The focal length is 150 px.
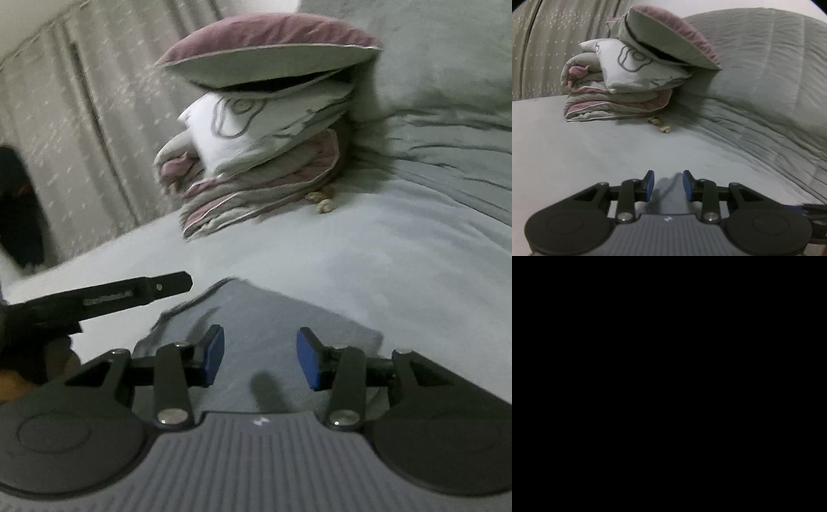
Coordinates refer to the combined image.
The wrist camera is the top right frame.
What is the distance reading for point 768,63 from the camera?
0.355m

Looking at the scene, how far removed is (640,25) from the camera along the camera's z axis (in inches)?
12.26

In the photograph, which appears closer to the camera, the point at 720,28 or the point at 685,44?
the point at 685,44

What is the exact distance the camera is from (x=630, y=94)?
0.531 metres

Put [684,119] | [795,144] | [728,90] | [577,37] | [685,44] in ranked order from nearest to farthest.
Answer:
[795,144] < [685,44] < [728,90] < [684,119] < [577,37]

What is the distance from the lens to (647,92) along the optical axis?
1.809ft

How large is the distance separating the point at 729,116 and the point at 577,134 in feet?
1.560

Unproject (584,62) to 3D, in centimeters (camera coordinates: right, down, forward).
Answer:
(-31.2, -27.8, 43.1)

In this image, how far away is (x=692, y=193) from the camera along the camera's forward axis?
9.6 cm

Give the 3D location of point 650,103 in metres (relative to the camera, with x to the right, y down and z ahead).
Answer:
(-0.072, -0.139, 0.591)

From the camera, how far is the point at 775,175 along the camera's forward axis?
0.955ft

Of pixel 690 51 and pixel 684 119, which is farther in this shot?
pixel 684 119

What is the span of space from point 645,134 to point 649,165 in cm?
16.6

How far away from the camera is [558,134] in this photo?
33.1 centimetres

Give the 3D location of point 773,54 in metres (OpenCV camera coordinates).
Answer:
(0.353, -0.281, 0.343)

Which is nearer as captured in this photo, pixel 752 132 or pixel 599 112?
pixel 752 132

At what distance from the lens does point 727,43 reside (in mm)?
483

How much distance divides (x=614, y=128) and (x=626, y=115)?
11.7cm

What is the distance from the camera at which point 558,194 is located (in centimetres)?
16.4

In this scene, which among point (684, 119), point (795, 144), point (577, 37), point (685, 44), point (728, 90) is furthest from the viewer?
point (577, 37)

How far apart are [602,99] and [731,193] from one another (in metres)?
0.539

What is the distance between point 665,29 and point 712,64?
8.91 inches

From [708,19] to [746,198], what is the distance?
81.5 cm
